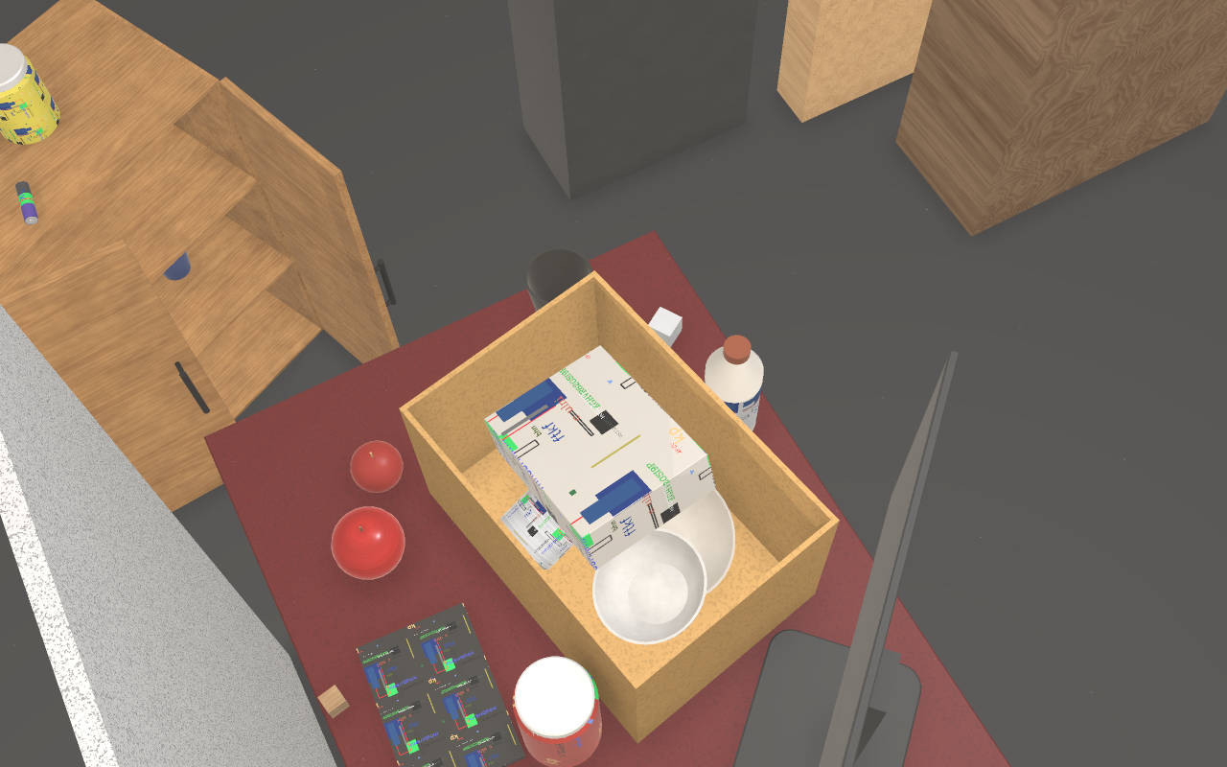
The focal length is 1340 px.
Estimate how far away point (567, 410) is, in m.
1.41
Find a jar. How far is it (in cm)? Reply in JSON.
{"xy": [558, 711], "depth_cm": 130.9}
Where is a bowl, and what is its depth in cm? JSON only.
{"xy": [651, 589], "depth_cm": 141.3}
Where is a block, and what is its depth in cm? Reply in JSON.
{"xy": [334, 701], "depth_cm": 143.8}
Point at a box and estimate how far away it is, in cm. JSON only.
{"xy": [600, 455], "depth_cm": 135.6}
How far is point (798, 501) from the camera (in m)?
1.35
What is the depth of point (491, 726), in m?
1.43
